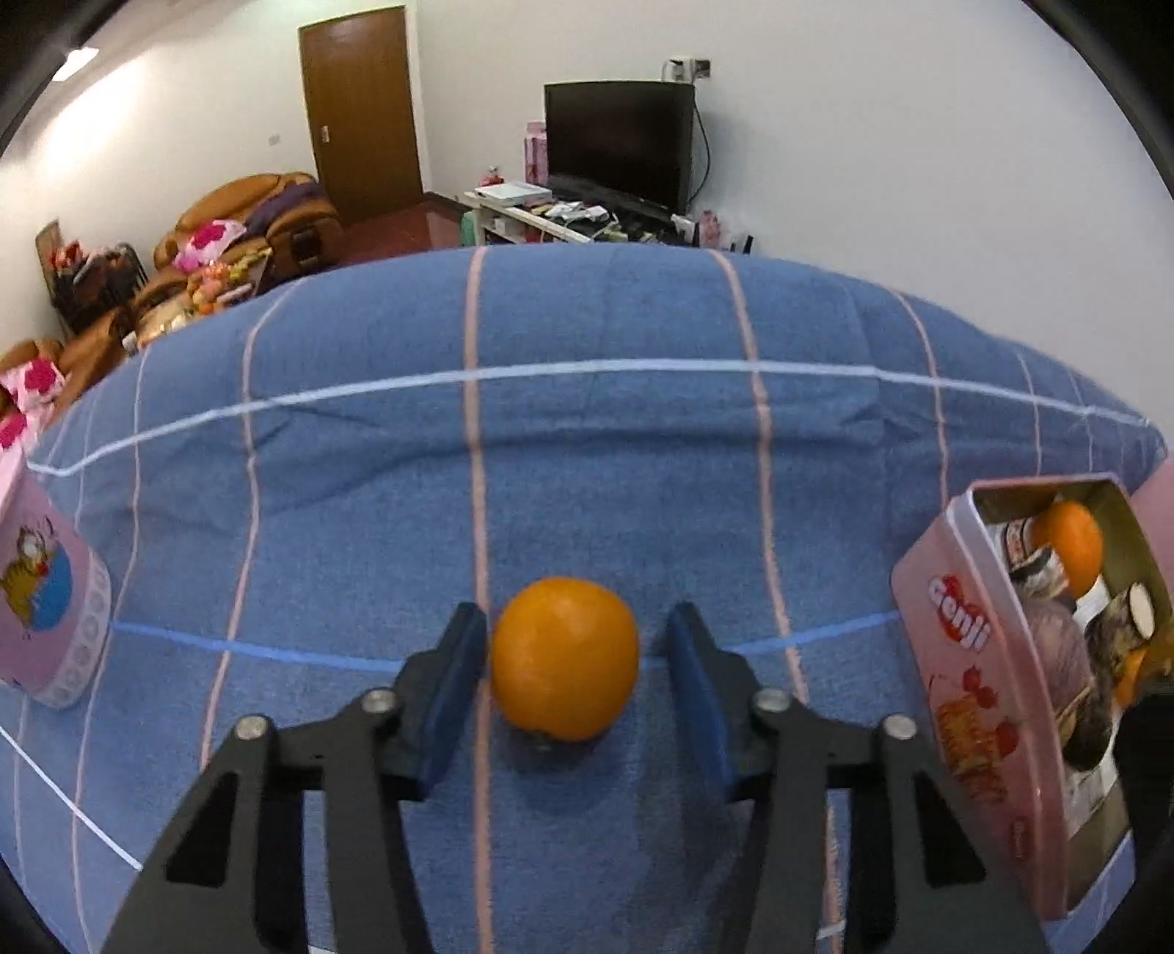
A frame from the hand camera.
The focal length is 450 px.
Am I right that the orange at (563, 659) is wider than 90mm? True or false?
False
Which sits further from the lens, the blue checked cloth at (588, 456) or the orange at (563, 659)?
blue checked cloth
